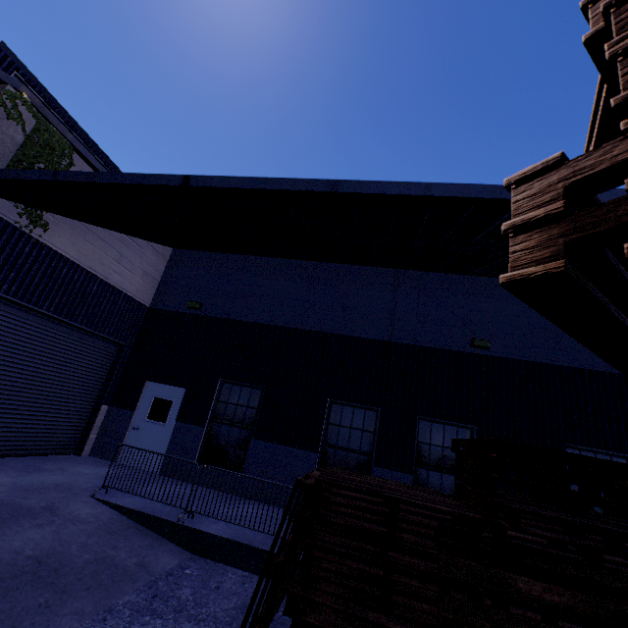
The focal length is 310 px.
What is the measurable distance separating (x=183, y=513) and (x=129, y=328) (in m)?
6.81

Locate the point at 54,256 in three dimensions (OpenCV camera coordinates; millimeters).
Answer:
(-6590, -1458, 7973)

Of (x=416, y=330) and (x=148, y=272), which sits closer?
(x=416, y=330)

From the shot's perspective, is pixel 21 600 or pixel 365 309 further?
pixel 365 309

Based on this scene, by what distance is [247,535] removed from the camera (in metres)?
5.95

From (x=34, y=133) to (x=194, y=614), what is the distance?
9.81 meters

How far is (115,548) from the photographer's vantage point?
497cm

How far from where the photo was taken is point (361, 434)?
8.81 metres

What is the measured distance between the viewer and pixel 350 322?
391 inches

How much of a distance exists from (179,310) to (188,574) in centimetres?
800

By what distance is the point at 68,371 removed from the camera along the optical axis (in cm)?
890

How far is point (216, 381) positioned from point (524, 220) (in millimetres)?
9973

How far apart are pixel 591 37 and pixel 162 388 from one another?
1138 centimetres

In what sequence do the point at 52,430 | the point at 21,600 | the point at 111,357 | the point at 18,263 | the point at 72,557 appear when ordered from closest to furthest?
the point at 21,600
the point at 72,557
the point at 18,263
the point at 52,430
the point at 111,357

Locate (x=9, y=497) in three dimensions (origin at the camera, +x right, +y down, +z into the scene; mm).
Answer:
(-5196, 3138, 5355)

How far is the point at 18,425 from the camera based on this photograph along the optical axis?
308 inches

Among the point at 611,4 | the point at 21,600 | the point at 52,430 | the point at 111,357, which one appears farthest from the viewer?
the point at 111,357

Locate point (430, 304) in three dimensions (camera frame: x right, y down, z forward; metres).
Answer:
(3.60, -0.29, 9.73)

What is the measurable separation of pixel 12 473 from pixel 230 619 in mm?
5884

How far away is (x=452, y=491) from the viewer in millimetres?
7977

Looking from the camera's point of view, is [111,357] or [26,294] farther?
[111,357]

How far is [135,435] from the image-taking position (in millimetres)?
9773

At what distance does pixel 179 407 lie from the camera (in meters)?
9.88
